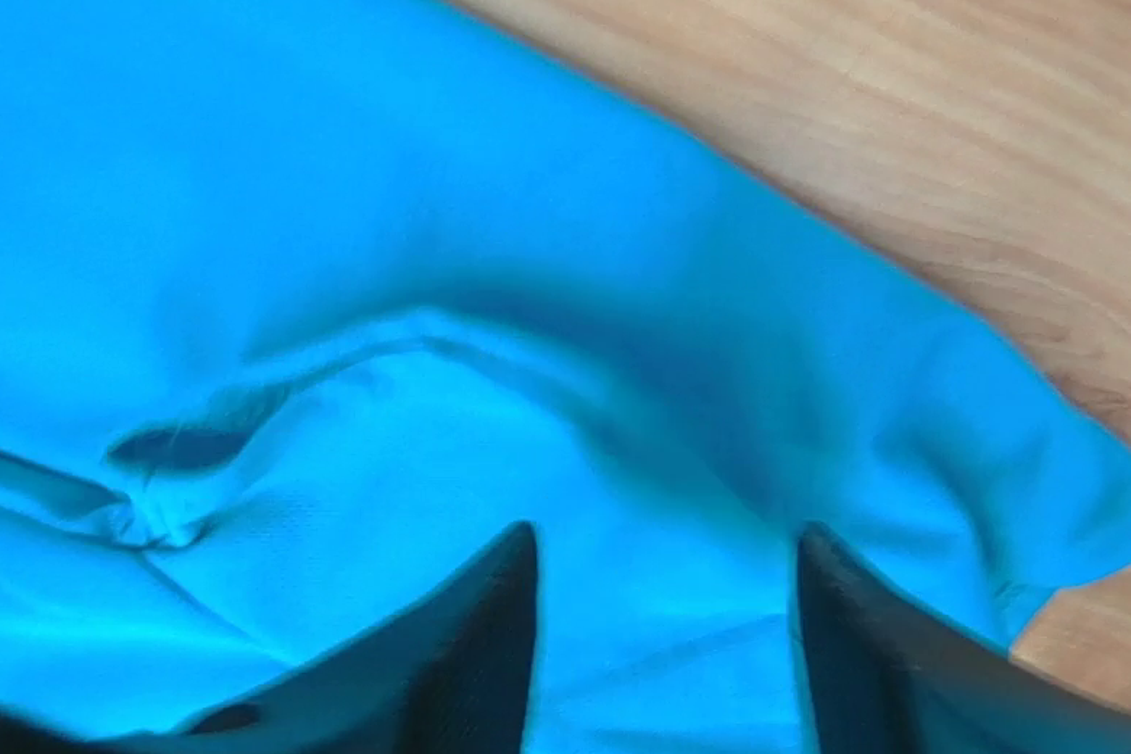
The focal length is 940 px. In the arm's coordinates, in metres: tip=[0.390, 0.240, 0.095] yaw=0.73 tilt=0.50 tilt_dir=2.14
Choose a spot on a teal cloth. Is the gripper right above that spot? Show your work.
Teal cloth: at (196, 222)
Going straight down, the gripper lands at: (649, 378)
Gap right in the image ~ -0.094 m
Gap up in the image ~ 0.037 m
Image right, in the arm's axes = (cos(yaw), sin(yaw)) = (cos(0.73), sin(0.73)) = (0.745, 0.667)
Image up, in the arm's axes = (-sin(yaw), cos(yaw)) = (-0.667, 0.745)
Move = gap right * image right + gap up * image up = -0.094 * (0.745, 0.667) + 0.037 * (-0.667, 0.745) = (-0.095, -0.035) m
Goal = tip + move = (0.390, 0.240) + (-0.095, -0.035) = (0.295, 0.205) m
Length of the move = sqrt((-0.095)**2 + (-0.035)**2) = 0.101 m
Lined up (within 0.02 m)? 0.101 >= 0.02, so no
